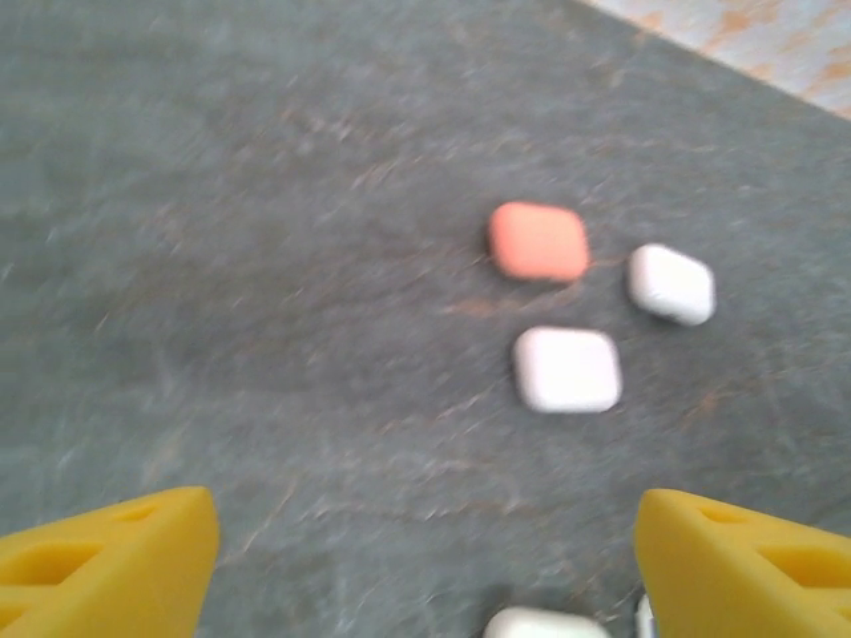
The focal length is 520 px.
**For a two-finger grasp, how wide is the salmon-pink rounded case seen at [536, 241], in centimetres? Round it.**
4 cm

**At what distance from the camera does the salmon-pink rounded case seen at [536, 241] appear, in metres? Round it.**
0.29 m

